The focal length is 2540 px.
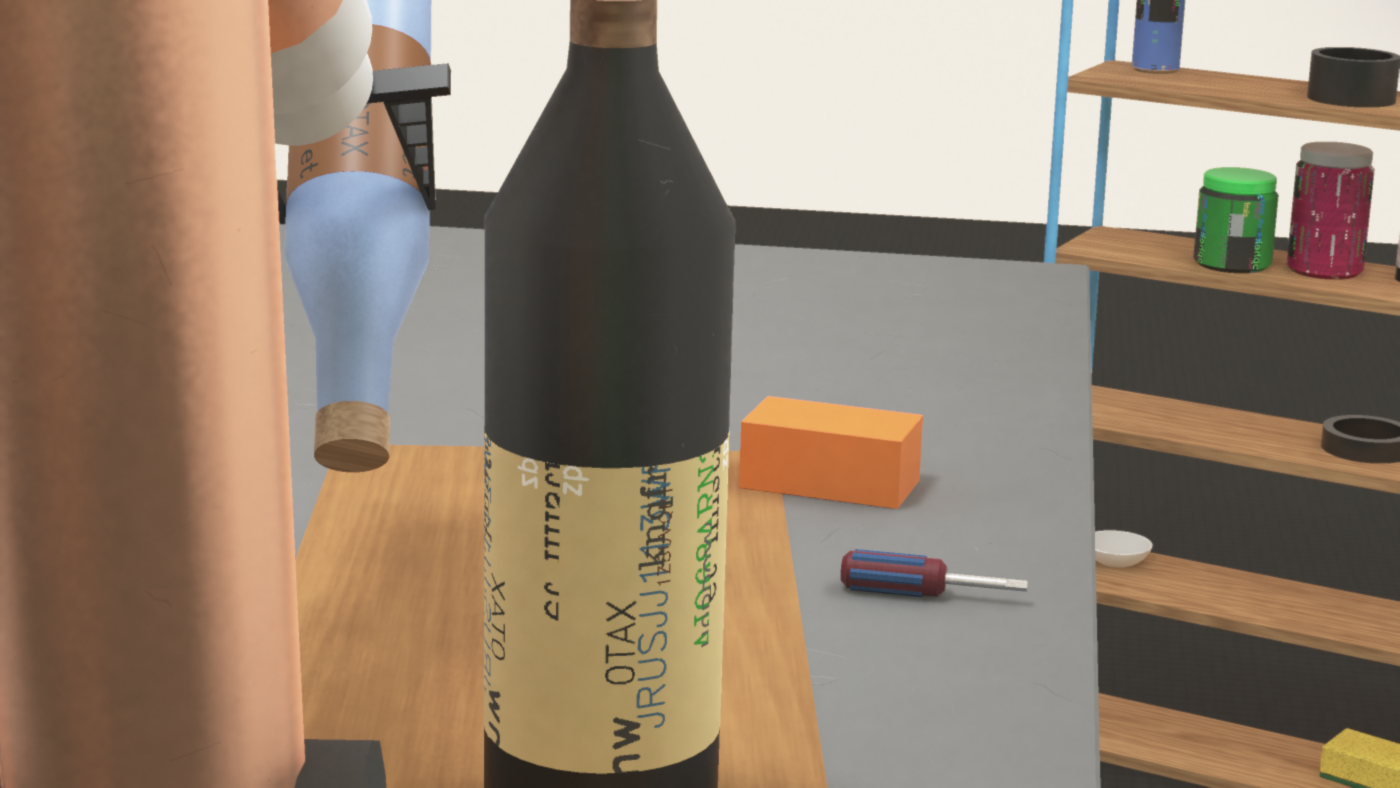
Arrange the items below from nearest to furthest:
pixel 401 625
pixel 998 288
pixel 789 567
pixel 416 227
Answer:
pixel 416 227 → pixel 401 625 → pixel 789 567 → pixel 998 288

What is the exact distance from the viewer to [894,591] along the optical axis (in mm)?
1182

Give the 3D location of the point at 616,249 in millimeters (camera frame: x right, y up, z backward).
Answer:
(-28, 48, -849)

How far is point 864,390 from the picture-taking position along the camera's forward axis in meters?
1.496

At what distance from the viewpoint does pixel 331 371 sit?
1.020 metres

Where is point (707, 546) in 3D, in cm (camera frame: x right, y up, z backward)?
(0.3, -5.4, -90.2)

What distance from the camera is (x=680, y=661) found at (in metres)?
0.905

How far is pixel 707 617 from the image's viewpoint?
912 mm

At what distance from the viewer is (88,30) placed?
1.709 ft

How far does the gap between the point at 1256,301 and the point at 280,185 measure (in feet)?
7.117

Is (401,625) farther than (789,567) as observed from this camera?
No

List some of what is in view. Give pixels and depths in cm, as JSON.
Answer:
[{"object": "screwdriver", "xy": [910, 575], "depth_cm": 117.7}]

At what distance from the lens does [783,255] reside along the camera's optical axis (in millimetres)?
1803

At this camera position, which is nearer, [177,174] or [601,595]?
[177,174]

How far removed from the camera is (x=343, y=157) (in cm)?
104.8

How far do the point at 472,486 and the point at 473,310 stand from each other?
34.4cm

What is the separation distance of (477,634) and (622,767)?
0.767 ft

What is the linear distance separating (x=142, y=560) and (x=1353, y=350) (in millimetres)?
4251
